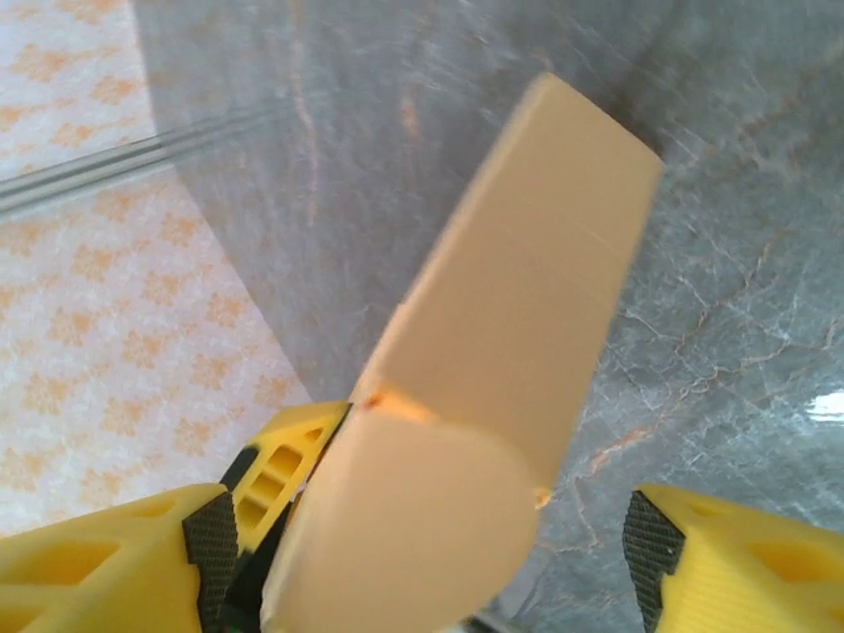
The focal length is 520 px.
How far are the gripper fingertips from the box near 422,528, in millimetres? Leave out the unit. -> 6
